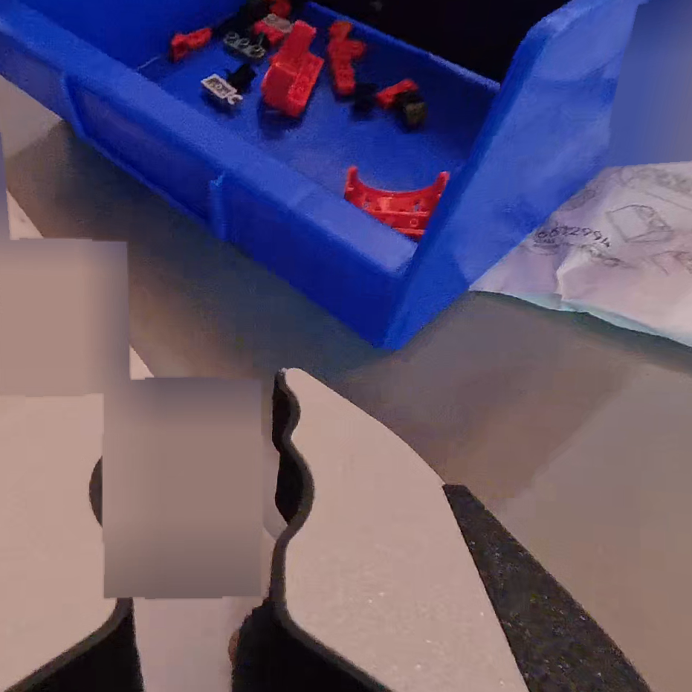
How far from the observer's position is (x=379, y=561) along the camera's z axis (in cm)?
7.9

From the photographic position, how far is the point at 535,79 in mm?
117

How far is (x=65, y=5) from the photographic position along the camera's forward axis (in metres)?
0.237

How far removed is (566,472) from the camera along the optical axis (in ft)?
0.594

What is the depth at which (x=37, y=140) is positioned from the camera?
0.820 feet

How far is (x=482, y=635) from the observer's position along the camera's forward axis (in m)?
0.072

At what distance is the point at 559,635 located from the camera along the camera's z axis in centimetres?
7.4
